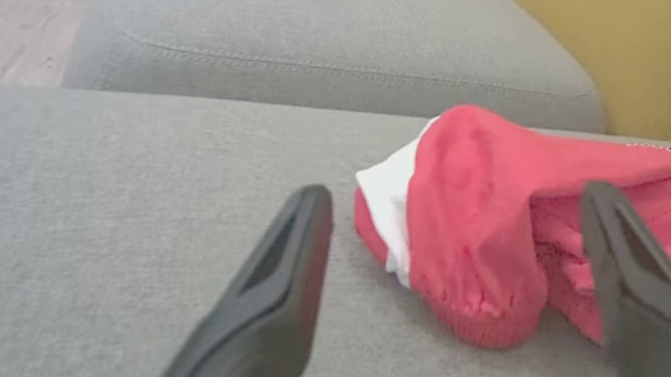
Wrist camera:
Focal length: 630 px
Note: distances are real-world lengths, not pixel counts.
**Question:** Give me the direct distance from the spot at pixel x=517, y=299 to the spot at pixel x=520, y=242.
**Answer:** Estimated: 0.024 meters.

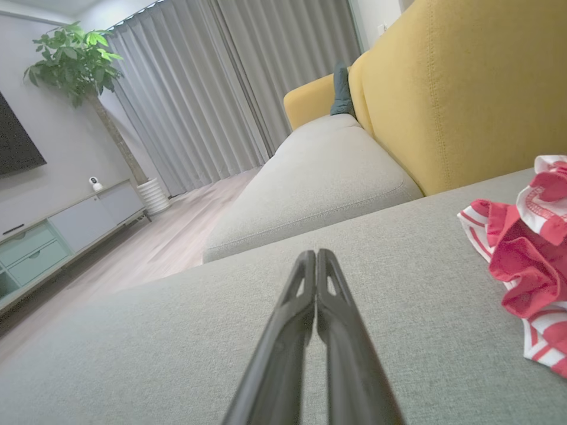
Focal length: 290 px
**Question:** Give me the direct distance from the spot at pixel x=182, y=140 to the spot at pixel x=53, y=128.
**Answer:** Estimated: 1.381 meters.

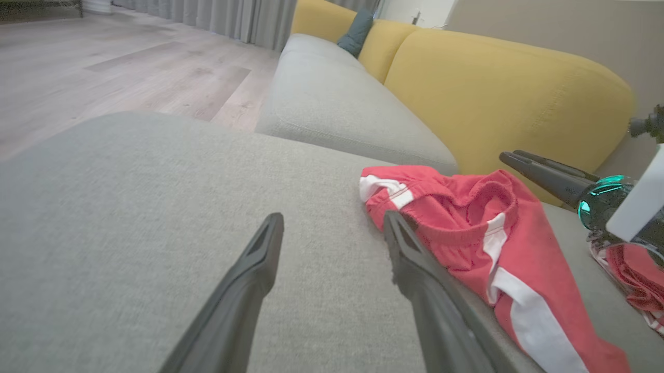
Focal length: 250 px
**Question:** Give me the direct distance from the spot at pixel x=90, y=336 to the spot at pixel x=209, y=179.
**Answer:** Estimated: 0.165 meters.

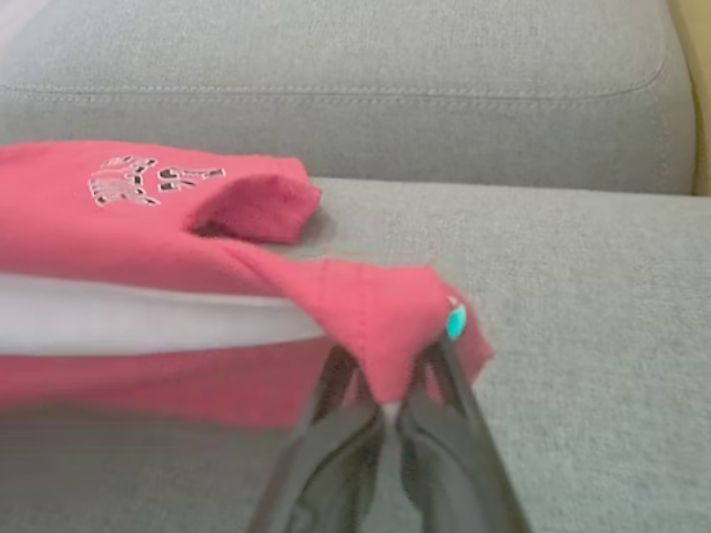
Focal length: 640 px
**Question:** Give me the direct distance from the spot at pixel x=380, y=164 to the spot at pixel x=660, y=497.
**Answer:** Estimated: 0.311 meters.

